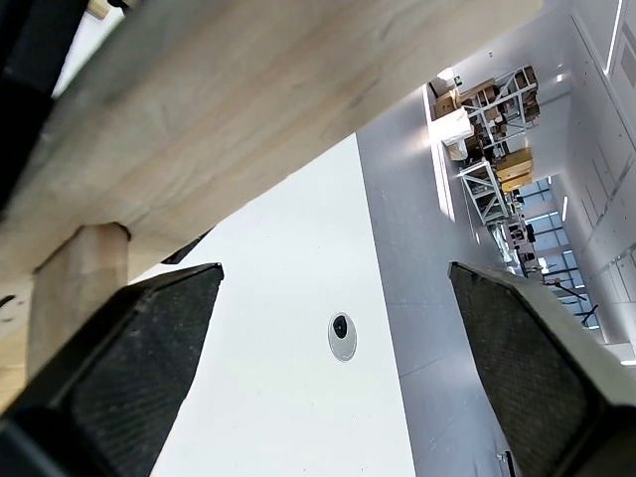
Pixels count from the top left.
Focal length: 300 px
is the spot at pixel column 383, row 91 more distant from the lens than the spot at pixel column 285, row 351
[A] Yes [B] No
[B] No

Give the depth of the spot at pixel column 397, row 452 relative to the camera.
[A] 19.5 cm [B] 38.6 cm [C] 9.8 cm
[B] 38.6 cm

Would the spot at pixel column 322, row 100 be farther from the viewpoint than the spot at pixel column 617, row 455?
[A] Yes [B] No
[A] Yes

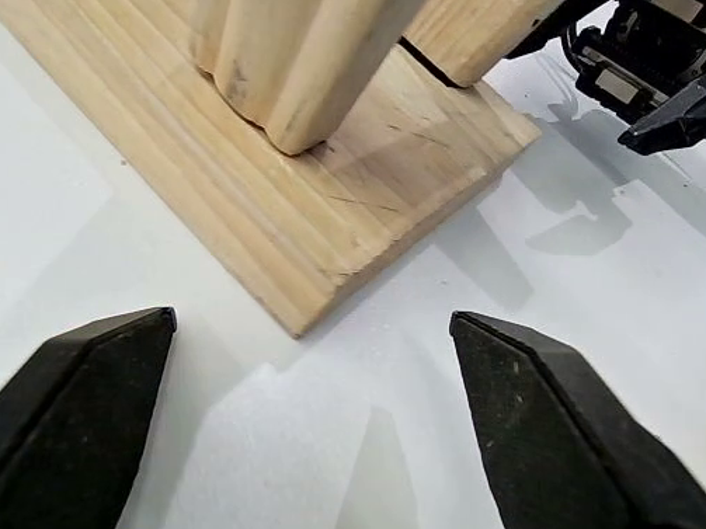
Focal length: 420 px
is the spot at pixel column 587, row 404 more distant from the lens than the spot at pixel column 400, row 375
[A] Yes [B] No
[B] No

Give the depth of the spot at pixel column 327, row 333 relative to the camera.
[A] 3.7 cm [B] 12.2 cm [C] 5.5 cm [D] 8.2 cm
[B] 12.2 cm

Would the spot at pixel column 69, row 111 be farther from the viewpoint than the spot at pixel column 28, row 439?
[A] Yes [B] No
[A] Yes

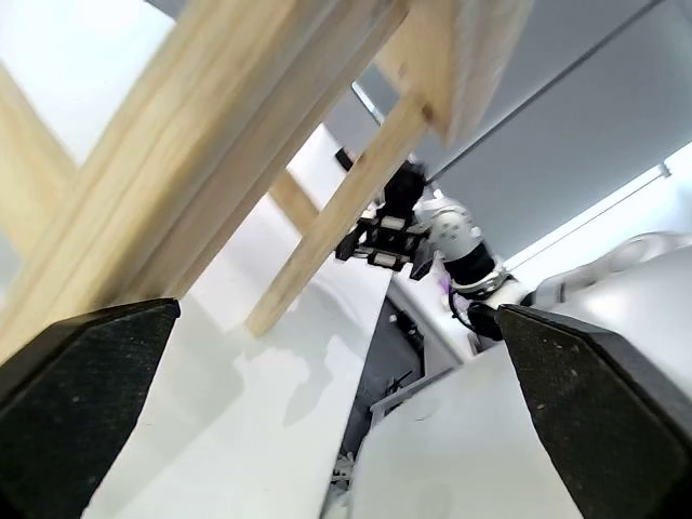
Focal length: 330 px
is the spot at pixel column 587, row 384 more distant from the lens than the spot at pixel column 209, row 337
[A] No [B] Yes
[A] No

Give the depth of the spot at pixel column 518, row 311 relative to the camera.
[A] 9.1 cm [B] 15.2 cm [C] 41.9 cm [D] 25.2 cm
[A] 9.1 cm

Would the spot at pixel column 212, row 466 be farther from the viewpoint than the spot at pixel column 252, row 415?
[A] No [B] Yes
[A] No

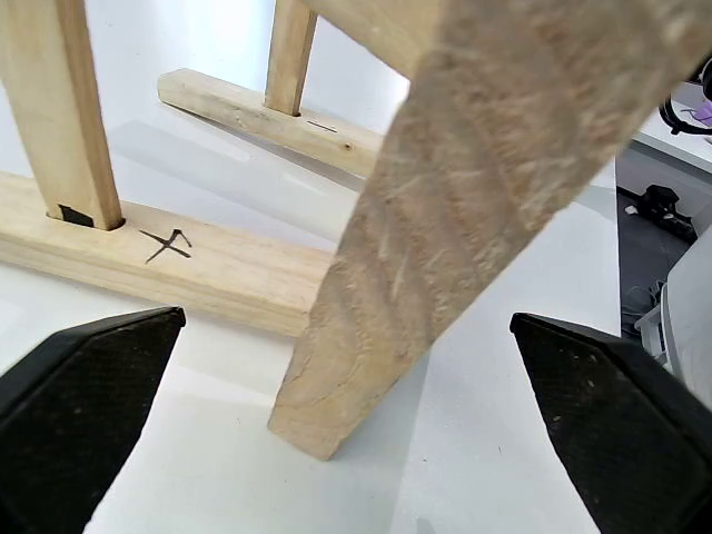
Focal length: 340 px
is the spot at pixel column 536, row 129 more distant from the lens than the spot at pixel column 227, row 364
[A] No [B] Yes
[A] No

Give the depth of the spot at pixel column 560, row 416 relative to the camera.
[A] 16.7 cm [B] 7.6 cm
[B] 7.6 cm

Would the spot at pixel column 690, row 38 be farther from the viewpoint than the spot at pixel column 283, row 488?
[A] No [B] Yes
[A] No

